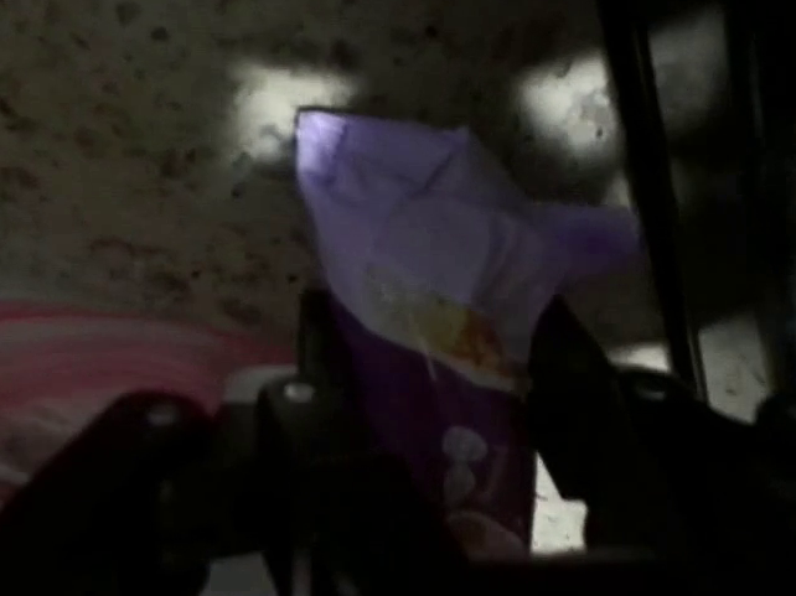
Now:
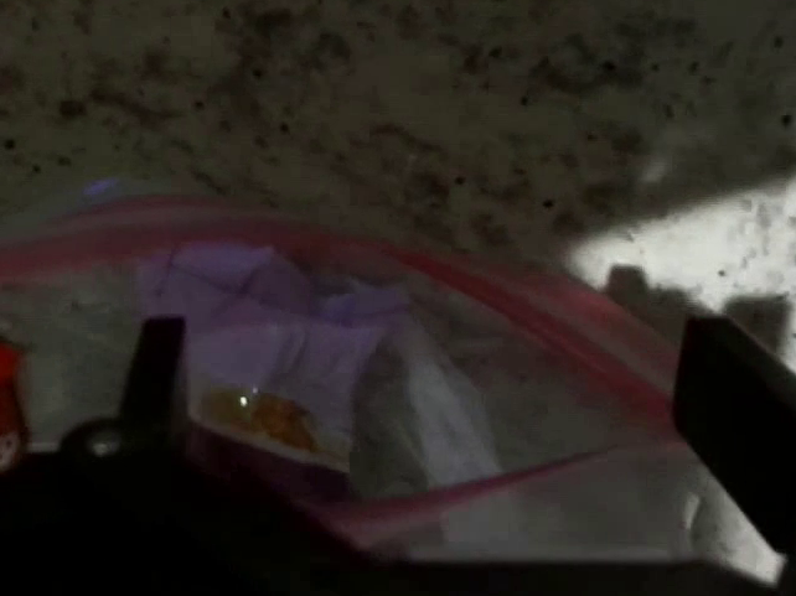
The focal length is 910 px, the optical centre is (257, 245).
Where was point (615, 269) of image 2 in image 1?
hidden
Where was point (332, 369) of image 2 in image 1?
hidden
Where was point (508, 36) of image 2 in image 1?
[198, 138]
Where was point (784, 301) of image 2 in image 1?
hidden
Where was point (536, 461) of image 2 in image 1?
hidden
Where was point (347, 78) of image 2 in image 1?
[44, 204]
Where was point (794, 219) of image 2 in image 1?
hidden
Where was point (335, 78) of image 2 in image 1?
[31, 207]
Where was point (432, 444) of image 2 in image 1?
hidden
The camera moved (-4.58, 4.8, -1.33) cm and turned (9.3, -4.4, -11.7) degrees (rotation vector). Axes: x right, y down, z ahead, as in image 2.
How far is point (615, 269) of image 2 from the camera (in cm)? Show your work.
Same point in image 1: hidden, so can't triangulate
Depth ≈ 20.0 cm
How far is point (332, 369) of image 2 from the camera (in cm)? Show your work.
Same point in image 1: hidden, so can't triangulate
Depth ≈ 21.1 cm
